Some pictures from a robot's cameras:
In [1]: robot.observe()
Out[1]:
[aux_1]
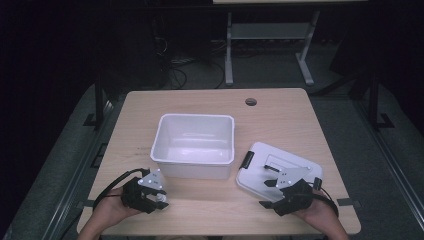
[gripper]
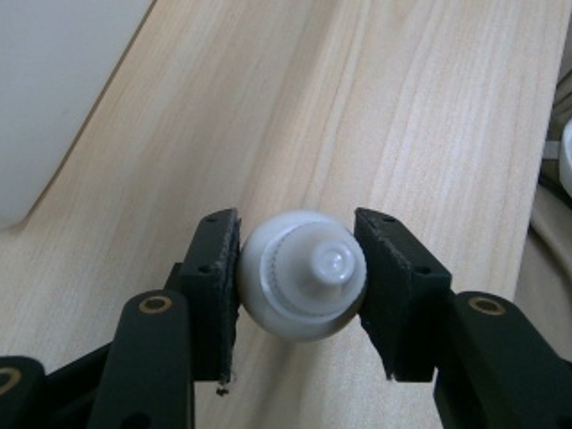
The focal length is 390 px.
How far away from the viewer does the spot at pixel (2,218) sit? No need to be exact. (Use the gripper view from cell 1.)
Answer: approx. 12 centimeters
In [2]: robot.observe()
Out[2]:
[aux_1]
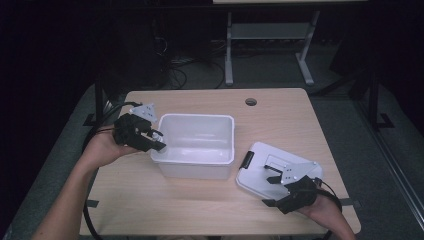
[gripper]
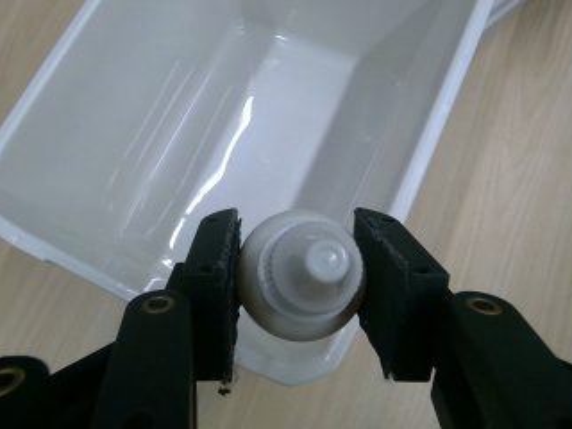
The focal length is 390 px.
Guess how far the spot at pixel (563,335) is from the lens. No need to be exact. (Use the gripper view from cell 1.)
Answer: approx. 22 centimeters
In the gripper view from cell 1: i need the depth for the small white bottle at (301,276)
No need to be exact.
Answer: approx. 8 centimeters
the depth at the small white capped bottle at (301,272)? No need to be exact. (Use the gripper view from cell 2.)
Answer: approx. 8 centimeters
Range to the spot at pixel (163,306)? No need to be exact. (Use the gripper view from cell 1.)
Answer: approx. 7 centimeters
